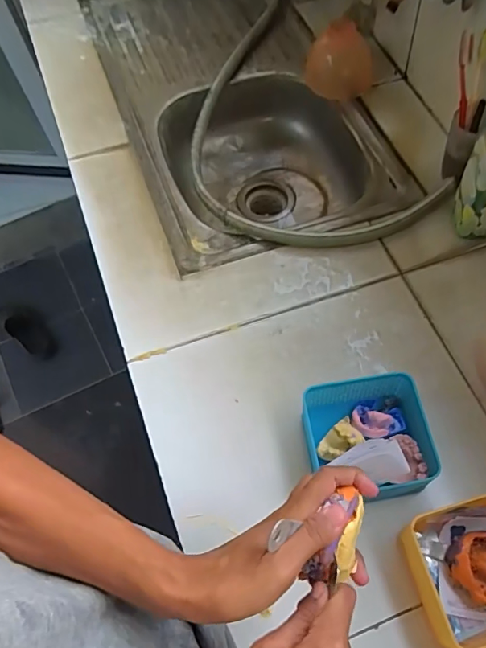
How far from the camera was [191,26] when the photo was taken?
102.3 centimetres

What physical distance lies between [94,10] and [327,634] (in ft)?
3.943

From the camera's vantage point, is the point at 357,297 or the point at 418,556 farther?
the point at 357,297

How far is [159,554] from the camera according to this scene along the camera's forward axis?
302 mm

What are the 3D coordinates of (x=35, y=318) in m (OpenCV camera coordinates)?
(-0.669, 0.004, 1.691)

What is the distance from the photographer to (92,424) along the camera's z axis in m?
1.528

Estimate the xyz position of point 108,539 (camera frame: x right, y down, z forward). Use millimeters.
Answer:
(-87, 142, 304)

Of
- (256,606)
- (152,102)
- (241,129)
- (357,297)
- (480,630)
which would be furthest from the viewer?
(241,129)

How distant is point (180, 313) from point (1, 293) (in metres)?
1.413

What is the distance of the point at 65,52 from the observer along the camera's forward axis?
103.9 cm

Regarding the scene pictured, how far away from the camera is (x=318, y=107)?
3.103ft

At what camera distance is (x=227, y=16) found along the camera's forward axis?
3.411ft

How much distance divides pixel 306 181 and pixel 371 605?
770mm

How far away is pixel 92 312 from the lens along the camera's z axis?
1.673 metres

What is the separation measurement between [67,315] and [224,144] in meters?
0.940

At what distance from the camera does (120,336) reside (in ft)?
2.177

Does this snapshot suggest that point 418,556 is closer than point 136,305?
Yes

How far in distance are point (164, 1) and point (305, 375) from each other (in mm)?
870

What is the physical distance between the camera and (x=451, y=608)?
0.423 meters

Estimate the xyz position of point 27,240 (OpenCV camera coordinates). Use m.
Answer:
(-0.734, -0.265, 1.850)

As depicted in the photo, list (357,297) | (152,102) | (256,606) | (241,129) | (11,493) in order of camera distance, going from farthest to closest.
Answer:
1. (241,129)
2. (152,102)
3. (357,297)
4. (11,493)
5. (256,606)

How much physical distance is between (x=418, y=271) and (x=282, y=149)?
446 millimetres
